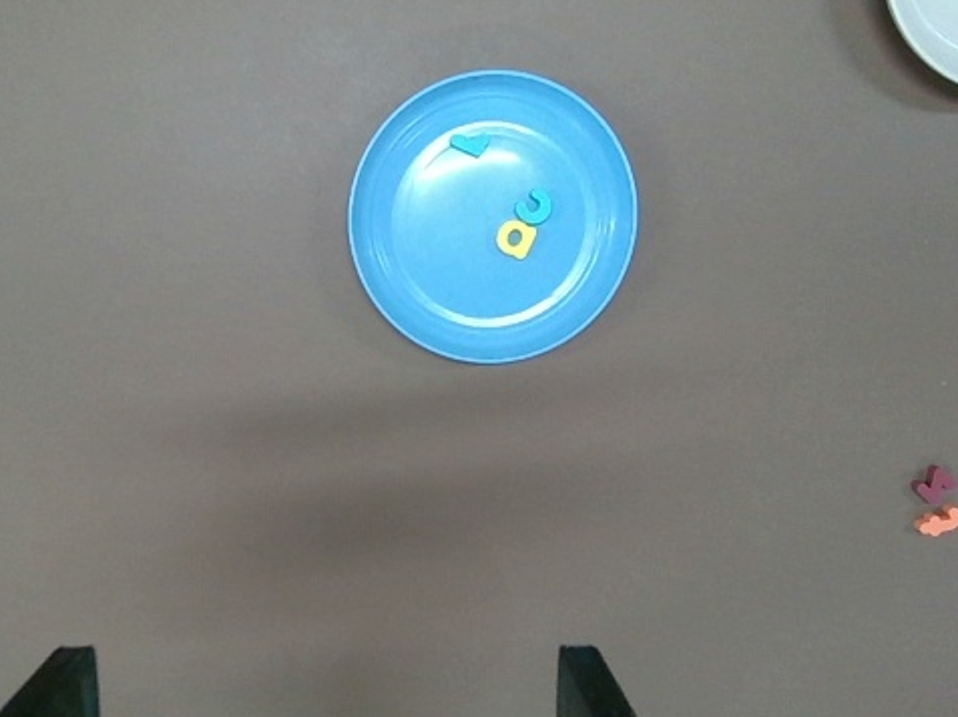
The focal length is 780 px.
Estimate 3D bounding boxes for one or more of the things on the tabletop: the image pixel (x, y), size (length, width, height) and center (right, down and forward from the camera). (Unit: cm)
1. blue plate: [493, 215], [19.3, 19.2, 1.9], [0.7, -9.6, 55.1] cm

